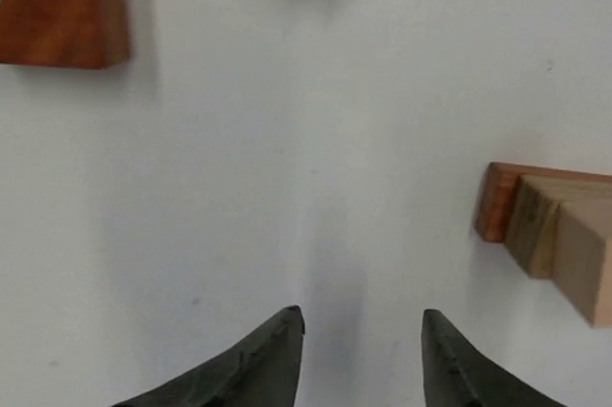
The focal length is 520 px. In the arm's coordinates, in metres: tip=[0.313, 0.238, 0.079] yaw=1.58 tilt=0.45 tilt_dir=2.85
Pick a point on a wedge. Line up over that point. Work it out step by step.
Wedge: pixel (58, 9)
Spot straight below the gripper: (343, 229)
Offset right in the picture ≈ -0.077 m
Offset up in the picture ≈ 0.082 m
Picture right, in the arm's axes = (cos(yaw), sin(yaw)) = (cos(1.58), sin(1.58)) = (-0.009, 1.000)
Picture up, in the arm's axes = (-sin(yaw), cos(yaw)) = (-1.000, -0.009)
Move = offset right × picture right + offset up × picture up = -0.077 × (-0.009, 1.000) + 0.082 × (-1.000, -0.009) = (-0.081, -0.078) m
Target = tip + move = (0.313, 0.238) + (-0.081, -0.078) = (0.232, 0.160) m
Distance to move = √((-0.081)² + (-0.078)²) = 0.112 m
Lined up to begin with (within 0.02 m)? 0.112 ≥ 0.02, so no
